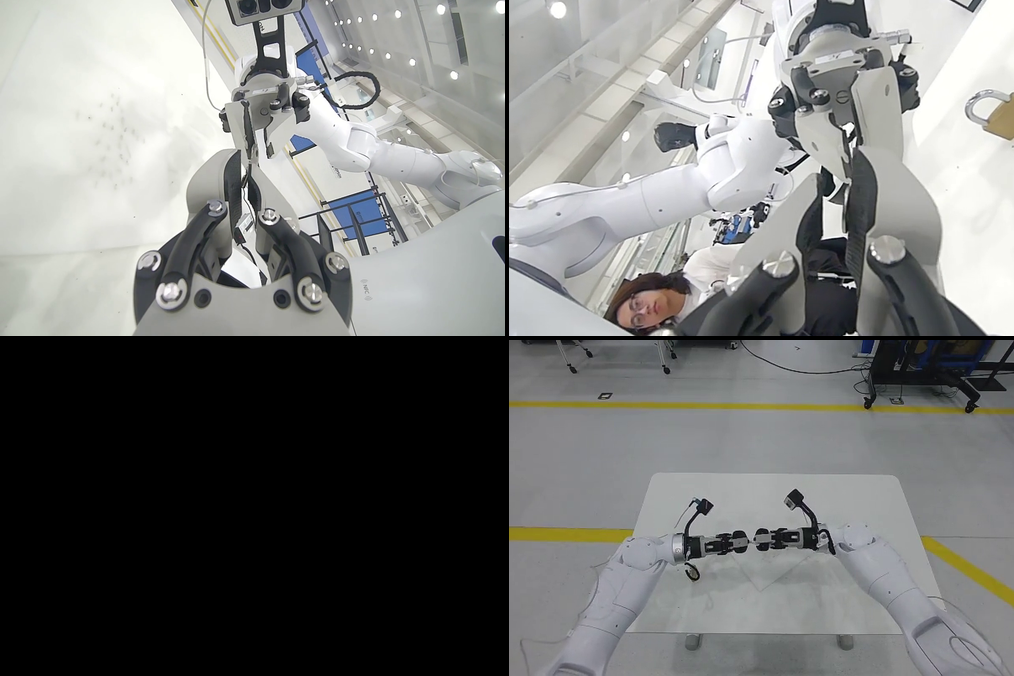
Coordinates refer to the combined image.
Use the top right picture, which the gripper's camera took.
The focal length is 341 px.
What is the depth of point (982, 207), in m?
0.335
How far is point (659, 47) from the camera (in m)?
5.293
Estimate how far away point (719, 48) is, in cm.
574.9
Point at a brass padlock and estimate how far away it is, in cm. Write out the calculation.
Position in the image: (1008, 116)
Edges: (992, 133), (1008, 94)
Apparent size = sqrt((1008 - 992)**2 + (133 - 94)**2) = 42 px
Real size ~ 4.0 cm
Distance = focal length * real size / apparent size = 341 * 4.0 / 42 = 32.5 cm
